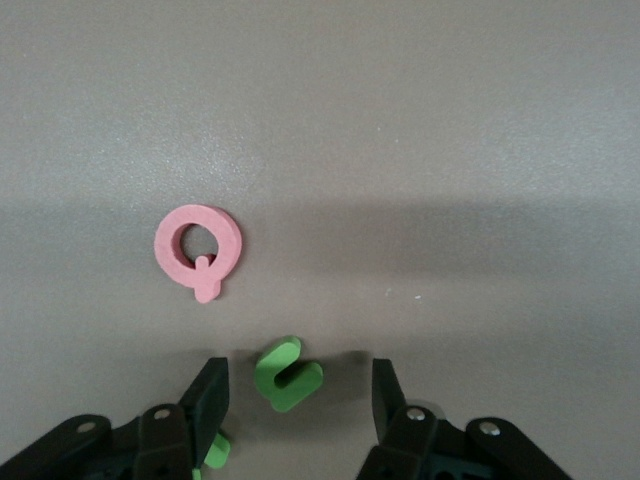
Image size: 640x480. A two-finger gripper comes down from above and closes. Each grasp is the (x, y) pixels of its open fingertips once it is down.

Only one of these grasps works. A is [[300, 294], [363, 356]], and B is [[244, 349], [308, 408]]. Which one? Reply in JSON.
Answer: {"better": "B", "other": "misses"}

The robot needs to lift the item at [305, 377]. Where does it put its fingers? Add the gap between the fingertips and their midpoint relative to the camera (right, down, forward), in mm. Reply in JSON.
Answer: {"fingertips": [[244, 402], [329, 336]], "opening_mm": 47, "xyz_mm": [-15, 53, 162]}

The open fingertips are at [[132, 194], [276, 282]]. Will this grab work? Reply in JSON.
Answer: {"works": true}

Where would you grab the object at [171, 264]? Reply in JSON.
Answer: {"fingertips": [[178, 179], [231, 320]]}

